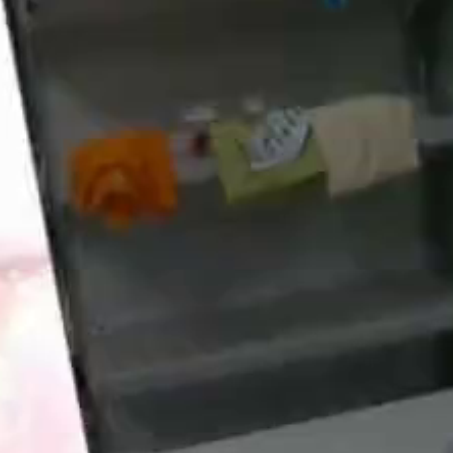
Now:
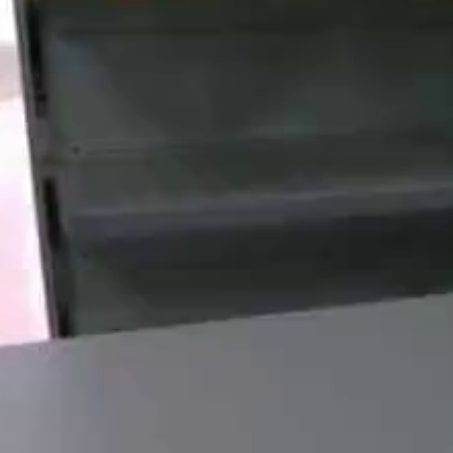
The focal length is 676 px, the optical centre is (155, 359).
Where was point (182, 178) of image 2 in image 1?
[182, 342]
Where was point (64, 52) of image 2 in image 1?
[86, 258]
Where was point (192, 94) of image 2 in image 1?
[187, 274]
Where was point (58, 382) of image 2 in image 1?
out of view
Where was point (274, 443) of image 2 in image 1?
out of view
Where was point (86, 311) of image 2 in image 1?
out of view
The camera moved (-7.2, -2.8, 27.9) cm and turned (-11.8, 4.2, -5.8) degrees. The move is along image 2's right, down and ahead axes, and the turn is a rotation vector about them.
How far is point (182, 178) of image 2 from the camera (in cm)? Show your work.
Same point in image 1: (182, 342)
Lens distortion: small
Without the rotation = (182, 342) rotated by (11.8, -4.2, 5.8) degrees = (141, 201)
Disparity in x = 141 - 182 = -41 px
Pixels from centre = 141 - 155 = -14 px
Depth = (focal length * move right - pixels from centre * move ahead) / disparity = (676 * (-7.2) - (-14) * 27.9) / (-41) = (-4867.2 - (-390.6)) / (-41) = -4476.6 / (-41) = 109.2 cm
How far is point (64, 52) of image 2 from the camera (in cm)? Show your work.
Same point in image 1: (86, 258)
Lens distortion: small
Without the rotation = (86, 258) rotated by (11.8, -4.2, 5.8) degrees = (49, 98)
Disparity in y = 98 - 52 = 46 px
Pixels from centre = 98 - 359 = -261 px
Depth = (focal length * move down - pixels from centre * move ahead) / disparity = (676 * (-2.8) - (-261) * 27.9) / 46 = (-1892.8 - (-7281.9)) / 46 = 5389.1 / 46 = 117.2 cm
